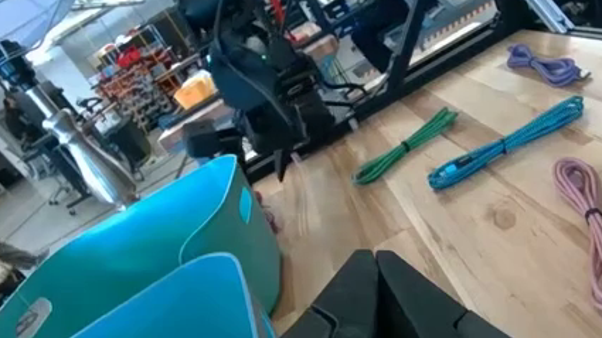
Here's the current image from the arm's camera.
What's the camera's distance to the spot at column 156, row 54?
522.3 cm.
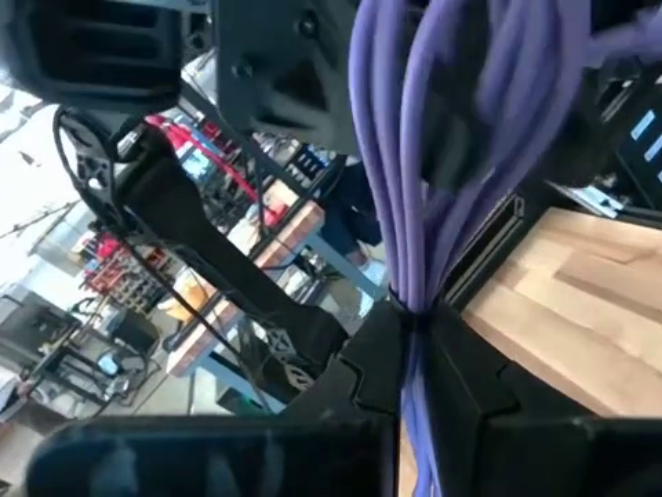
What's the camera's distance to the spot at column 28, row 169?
459.6 cm.
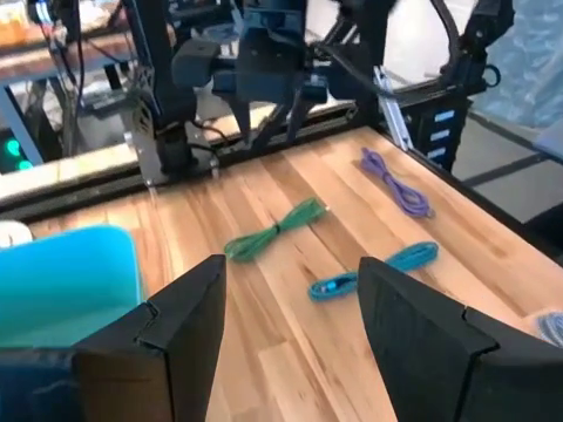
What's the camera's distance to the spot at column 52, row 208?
58.1 cm.
